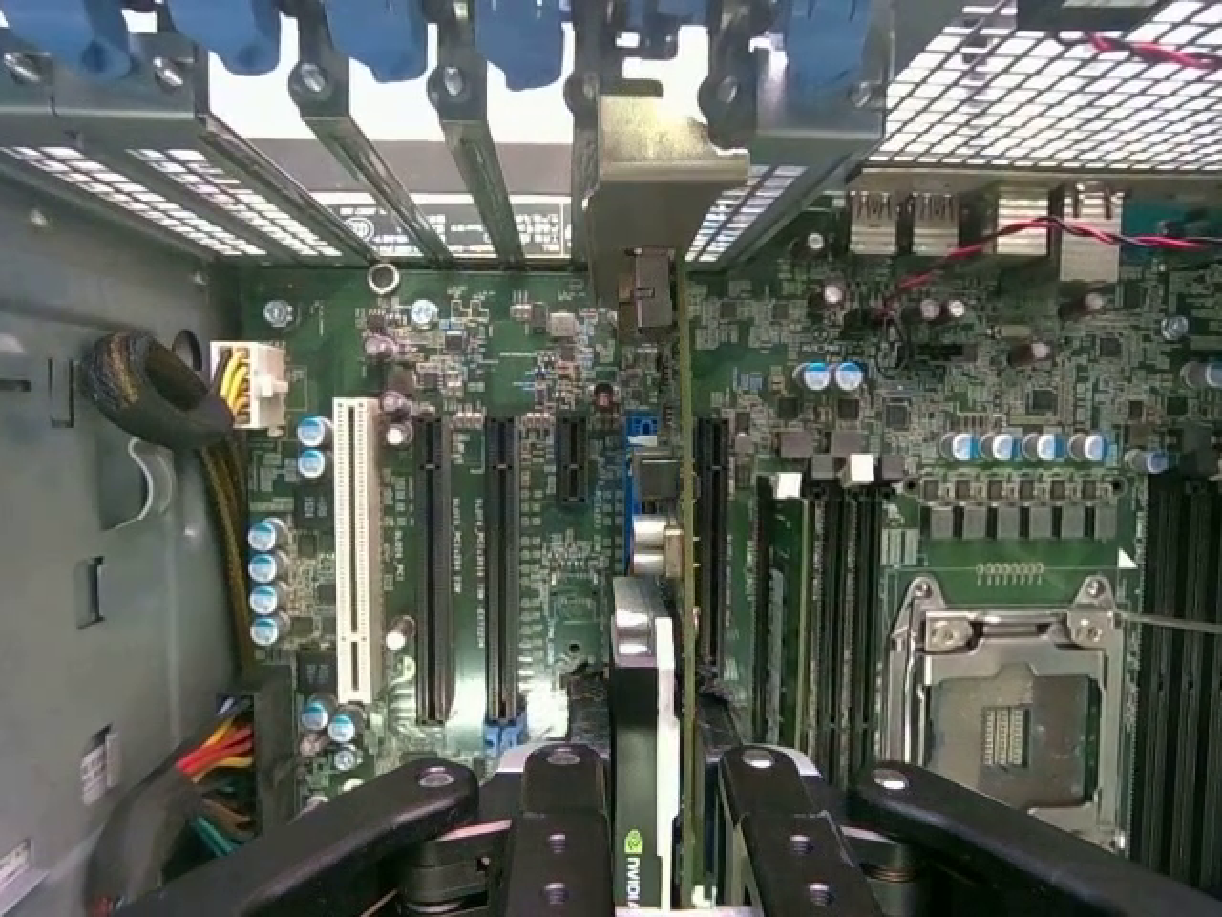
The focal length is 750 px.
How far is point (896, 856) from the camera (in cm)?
9.1
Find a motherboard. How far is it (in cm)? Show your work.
Pixel: (927, 463)
Edge pixels: (250, 499), (1144, 547)
Size in the image = √((1144 - 250)² + (547 - 499)²) = 895 px
True size ≈ 27.4 cm
Distance = focal length · true size / size in the image = 750 · 27.4 / 895 = 23.0 cm
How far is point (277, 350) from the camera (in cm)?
21.1
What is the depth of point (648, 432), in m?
0.22
